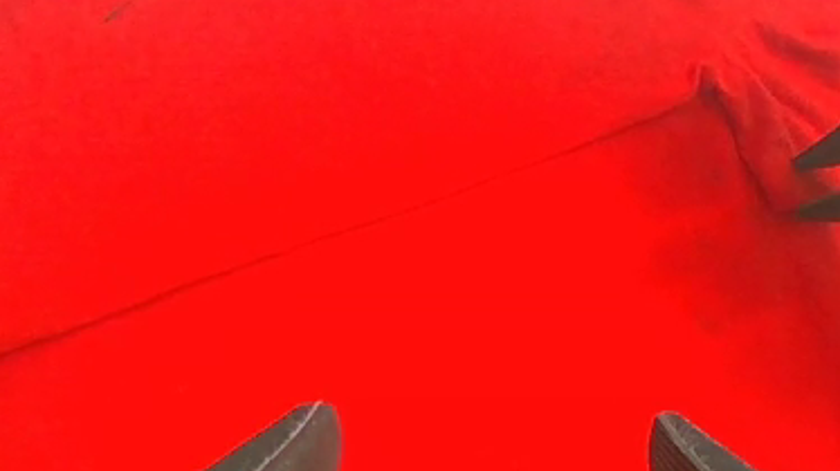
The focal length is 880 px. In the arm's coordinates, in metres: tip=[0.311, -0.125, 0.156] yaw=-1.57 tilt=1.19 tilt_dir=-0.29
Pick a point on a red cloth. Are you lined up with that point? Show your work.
Red cloth: at (434, 167)
Going straight down, the gripper lands at: (219, 463)
Offset right in the image ≈ 0.068 m
Offset up in the image ≈ 0.108 m
Image right, in the arm's axes = (cos(yaw), sin(yaw)) = (cos(-1.57), sin(-1.57)) = (0.001, -1.000)
Image up, in the arm's axes = (-sin(yaw), cos(yaw)) = (1.000, 0.001)
Move = offset right × image right + offset up × image up = 0.068 × (0.001, -1.000) + 0.108 × (1.000, 0.001) = (0.108, -0.068) m
Target = tip + move = (0.311, -0.125) + (0.108, -0.068) = (0.419, -0.193) m
Length of the move = √(0.108² + (-0.068)²) = 0.128 m
Lined up (within 0.02 m)? 0.128 ≥ 0.02, so no
